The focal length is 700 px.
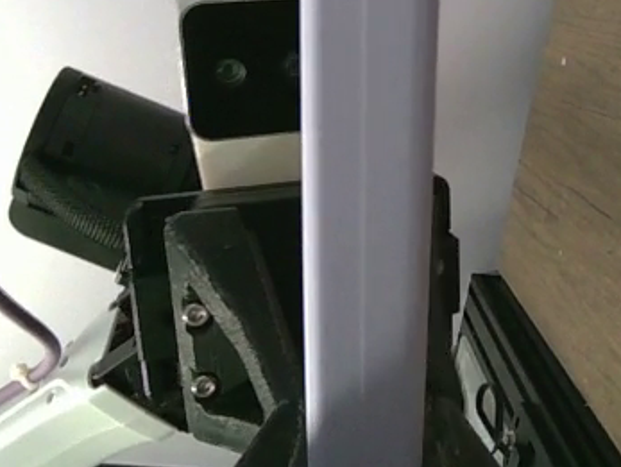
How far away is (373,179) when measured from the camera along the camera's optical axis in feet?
0.219

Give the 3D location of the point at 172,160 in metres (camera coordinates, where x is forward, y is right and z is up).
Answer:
(0.268, -0.052, 0.028)

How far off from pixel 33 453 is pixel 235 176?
0.794ft

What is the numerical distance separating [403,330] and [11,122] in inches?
26.61

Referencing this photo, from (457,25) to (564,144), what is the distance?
0.184m

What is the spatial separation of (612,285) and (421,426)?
40.6 centimetres

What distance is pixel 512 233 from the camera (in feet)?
2.061

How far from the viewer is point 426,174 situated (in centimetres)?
6.7

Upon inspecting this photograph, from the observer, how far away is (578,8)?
0.524 meters

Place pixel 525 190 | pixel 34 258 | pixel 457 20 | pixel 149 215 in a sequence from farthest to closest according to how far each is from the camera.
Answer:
pixel 34 258
pixel 457 20
pixel 525 190
pixel 149 215

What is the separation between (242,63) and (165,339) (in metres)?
0.088

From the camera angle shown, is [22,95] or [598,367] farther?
[22,95]

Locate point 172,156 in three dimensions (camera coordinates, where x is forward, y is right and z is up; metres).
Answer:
(0.268, -0.052, 0.030)

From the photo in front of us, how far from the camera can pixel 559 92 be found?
0.552m

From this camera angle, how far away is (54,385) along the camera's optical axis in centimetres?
35.9

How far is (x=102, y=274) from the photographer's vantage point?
2.374 ft

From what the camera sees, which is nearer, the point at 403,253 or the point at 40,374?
the point at 403,253

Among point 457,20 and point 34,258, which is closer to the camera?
point 457,20

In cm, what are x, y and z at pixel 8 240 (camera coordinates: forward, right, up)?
(71.3, -29.9, -0.6)

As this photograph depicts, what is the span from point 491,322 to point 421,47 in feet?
2.074

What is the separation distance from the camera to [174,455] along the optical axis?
82.3cm

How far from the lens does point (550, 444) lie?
1.603 feet

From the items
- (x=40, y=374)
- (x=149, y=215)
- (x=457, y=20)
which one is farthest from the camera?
(x=457, y=20)
